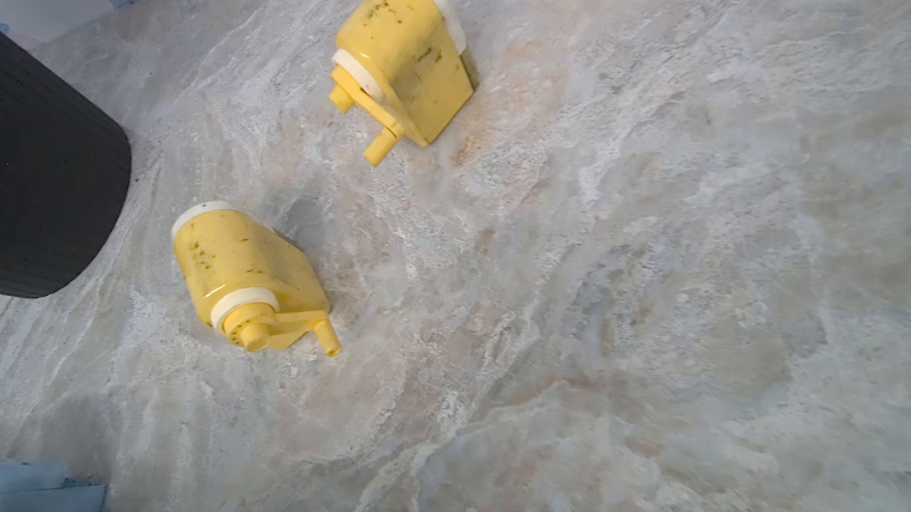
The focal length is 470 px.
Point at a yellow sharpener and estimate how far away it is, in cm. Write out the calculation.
Location: (400, 71)
Edges: (346, 22), (456, 111)
Apparent span = √((456 - 346)² + (111 - 22)²) = 141 px
True span ≈ 8.6 cm
Distance from the camera = focal length × true span / apparent span = 470 × 8.6 / 141 = 28.7 cm
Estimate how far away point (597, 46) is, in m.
0.30
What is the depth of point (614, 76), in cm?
29.4
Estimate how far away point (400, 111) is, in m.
0.29
